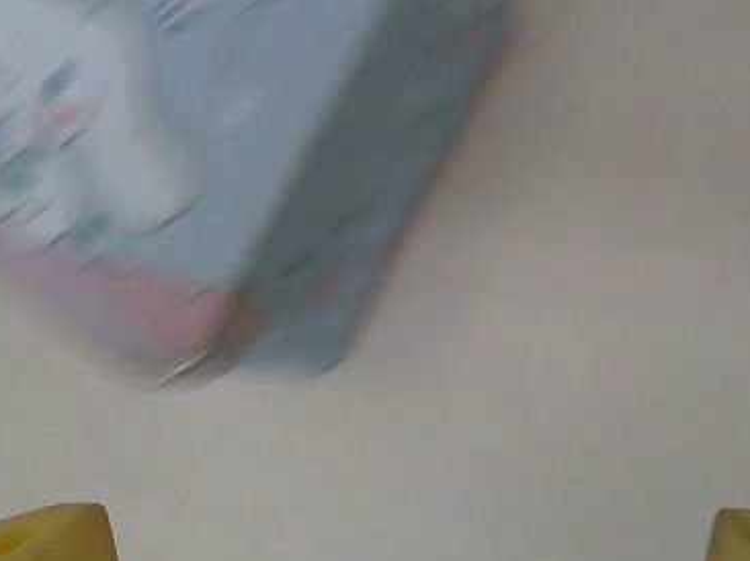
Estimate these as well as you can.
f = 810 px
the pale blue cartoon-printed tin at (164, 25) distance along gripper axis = 10.9cm
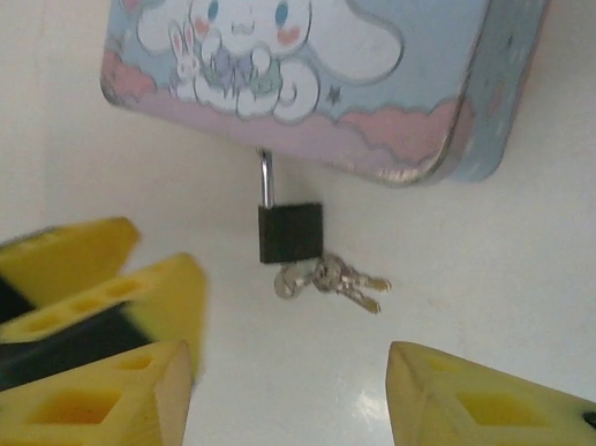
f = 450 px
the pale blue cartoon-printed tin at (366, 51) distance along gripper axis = 7.1cm
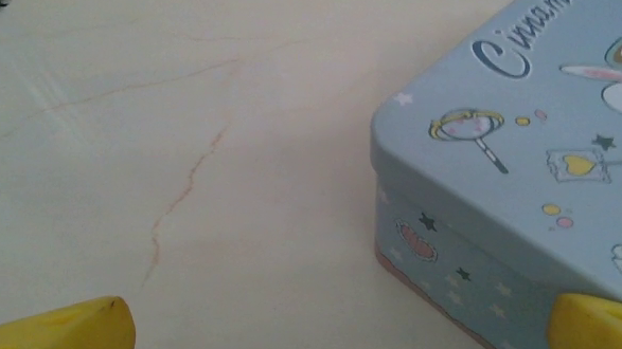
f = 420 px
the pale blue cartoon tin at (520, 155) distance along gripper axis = 3.7cm
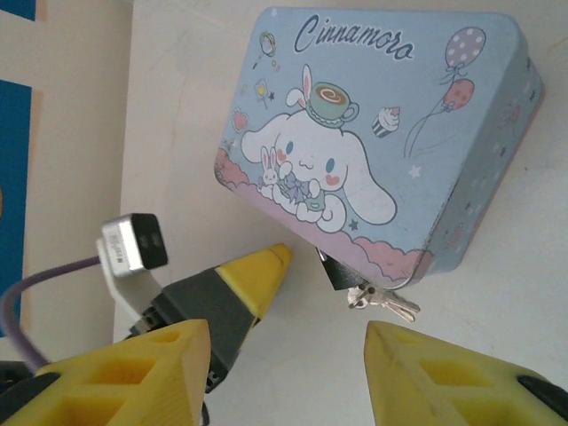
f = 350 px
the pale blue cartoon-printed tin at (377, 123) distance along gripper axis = 11.0cm
